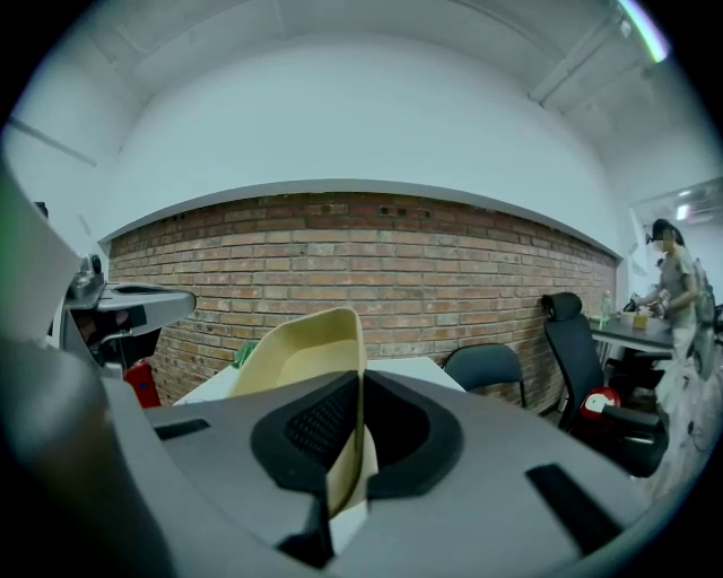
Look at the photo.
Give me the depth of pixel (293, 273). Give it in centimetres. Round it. 65 centimetres
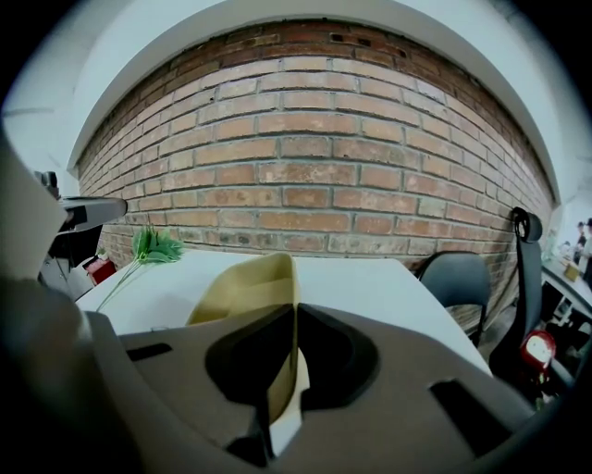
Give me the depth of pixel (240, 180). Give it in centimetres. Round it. 32 centimetres
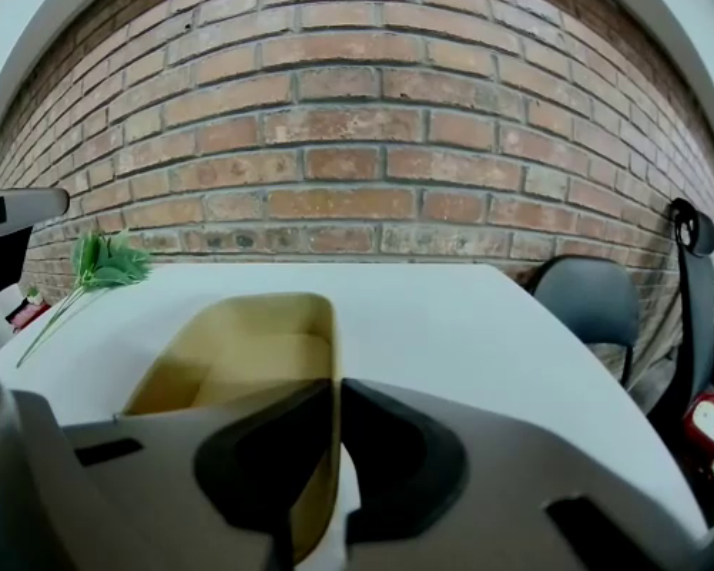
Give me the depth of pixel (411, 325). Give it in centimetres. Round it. 23 centimetres
